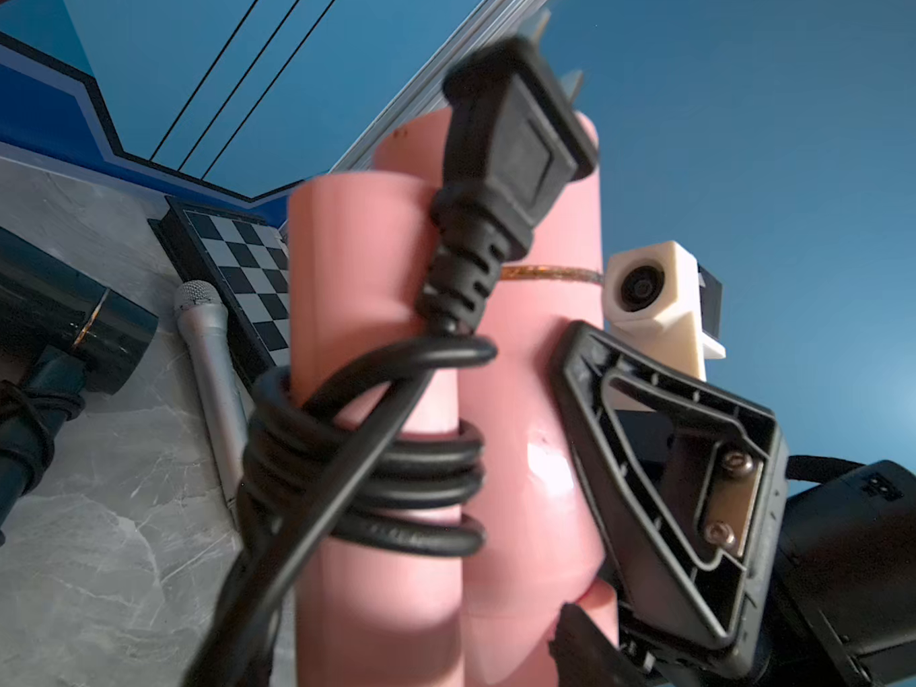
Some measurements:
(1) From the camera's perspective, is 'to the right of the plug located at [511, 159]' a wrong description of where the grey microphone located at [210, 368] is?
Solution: Yes.
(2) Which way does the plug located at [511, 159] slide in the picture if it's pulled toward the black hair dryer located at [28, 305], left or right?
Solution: Left.
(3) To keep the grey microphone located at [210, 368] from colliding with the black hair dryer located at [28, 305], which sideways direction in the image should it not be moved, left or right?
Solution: Left.
